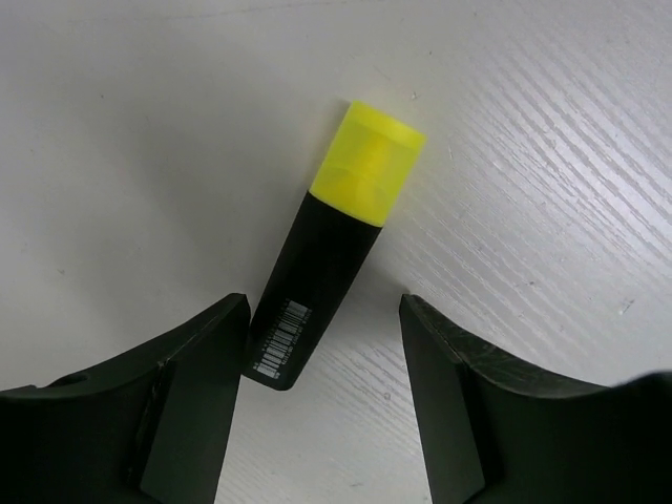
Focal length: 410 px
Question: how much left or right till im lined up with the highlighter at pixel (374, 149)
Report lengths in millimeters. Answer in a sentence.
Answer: The lateral shift required before the jaws line up with the highlighter at pixel (374, 149) is 17 millimeters right.

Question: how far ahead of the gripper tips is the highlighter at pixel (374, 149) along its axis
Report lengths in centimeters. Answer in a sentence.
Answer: The forward offset of the highlighter at pixel (374, 149) from the gripper's fingertips along the approach axis is 2.3 centimeters.

